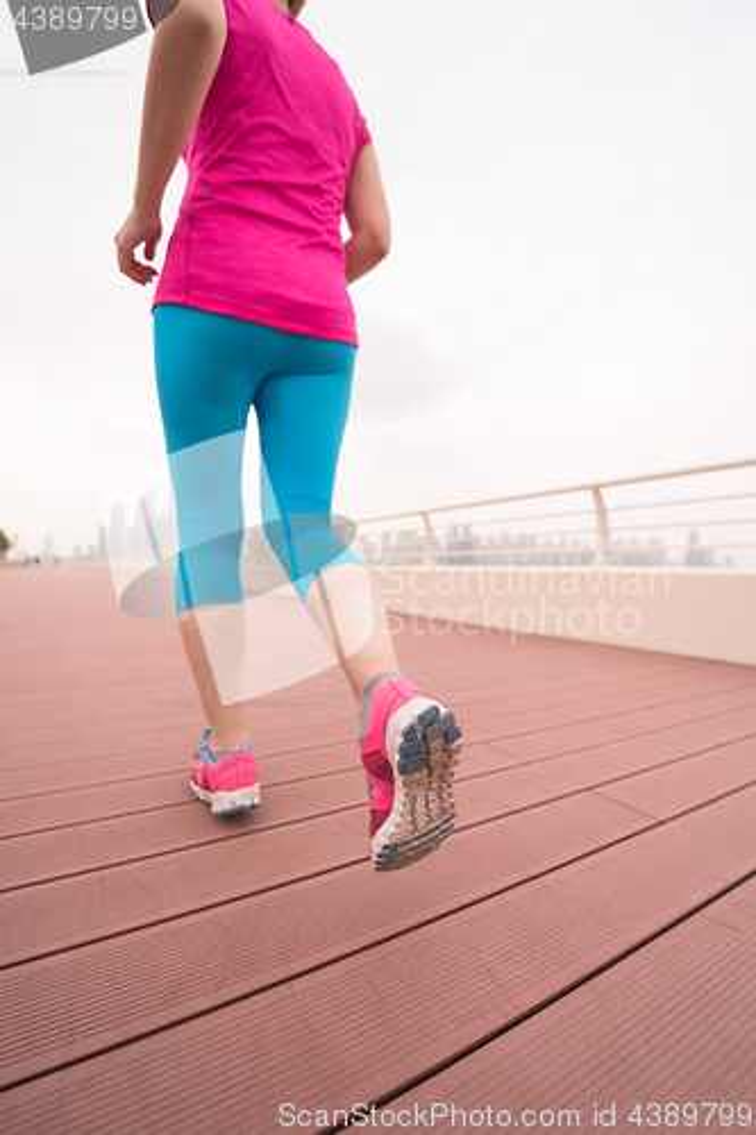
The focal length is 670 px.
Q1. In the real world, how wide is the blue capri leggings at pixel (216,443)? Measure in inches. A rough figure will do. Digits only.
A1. 11

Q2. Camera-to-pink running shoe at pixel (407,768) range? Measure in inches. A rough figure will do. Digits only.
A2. 33

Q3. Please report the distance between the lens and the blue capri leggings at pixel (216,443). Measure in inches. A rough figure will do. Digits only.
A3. 44

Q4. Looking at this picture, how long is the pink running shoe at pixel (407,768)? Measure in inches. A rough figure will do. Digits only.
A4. 9

